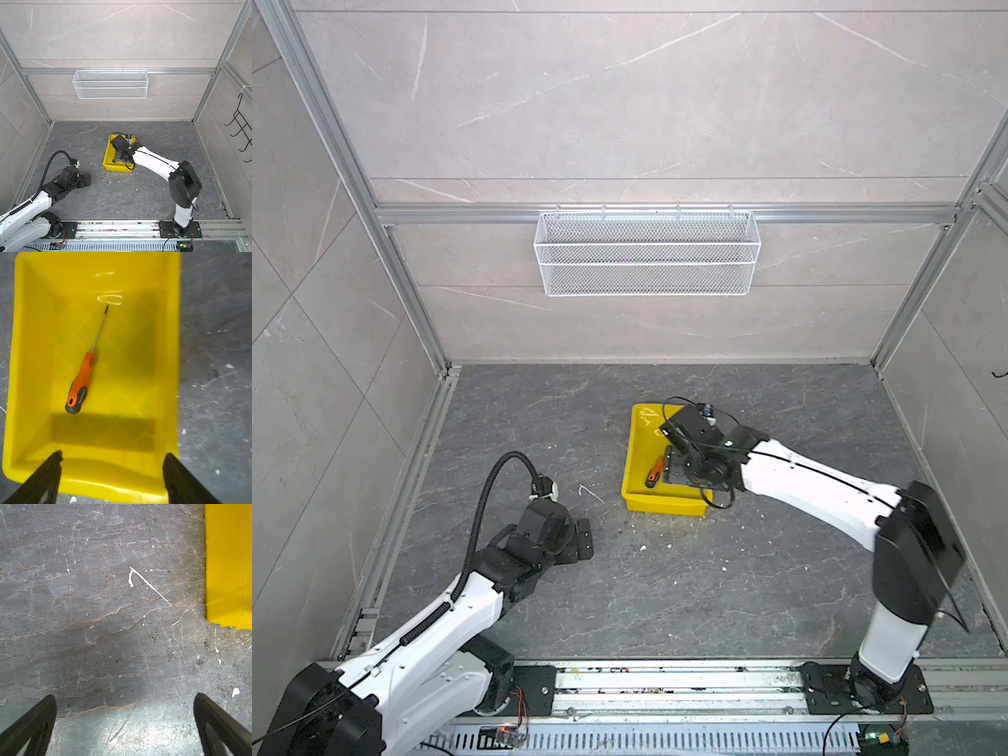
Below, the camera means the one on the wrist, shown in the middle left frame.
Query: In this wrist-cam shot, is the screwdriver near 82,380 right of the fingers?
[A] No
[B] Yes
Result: [A] No
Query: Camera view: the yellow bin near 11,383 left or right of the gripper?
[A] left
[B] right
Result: [A] left
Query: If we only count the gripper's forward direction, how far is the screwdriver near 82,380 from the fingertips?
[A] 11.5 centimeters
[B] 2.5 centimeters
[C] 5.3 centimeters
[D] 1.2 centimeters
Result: [A] 11.5 centimeters
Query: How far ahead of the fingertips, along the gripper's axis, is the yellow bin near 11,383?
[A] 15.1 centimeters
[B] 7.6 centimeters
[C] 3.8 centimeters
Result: [B] 7.6 centimeters
